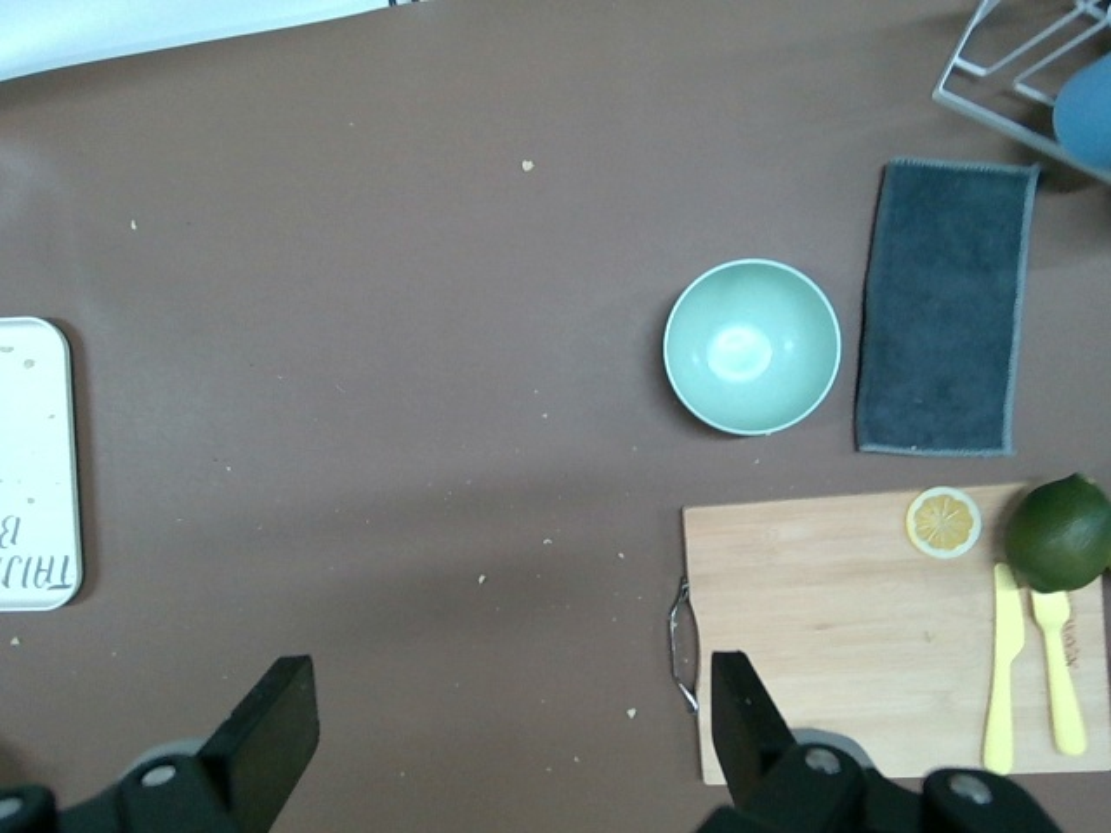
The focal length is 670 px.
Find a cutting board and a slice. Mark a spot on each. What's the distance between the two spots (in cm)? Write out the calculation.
Cutting board: at (861, 632), depth ≈ 54.4 cm
Slice: at (943, 516), depth ≈ 53.7 cm
Difference in the image plane ≈ 11.4 cm
Depth difference = 54.4 - 53.7 = 0.7 cm
Straight-line distance = sqrt(difference in the image plane^2 + depth difference^2) = sqrt(11.4^2 + 0.7^2) = 11.4 cm
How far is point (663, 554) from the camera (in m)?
0.566
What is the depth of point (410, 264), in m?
0.572
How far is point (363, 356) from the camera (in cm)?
57.8
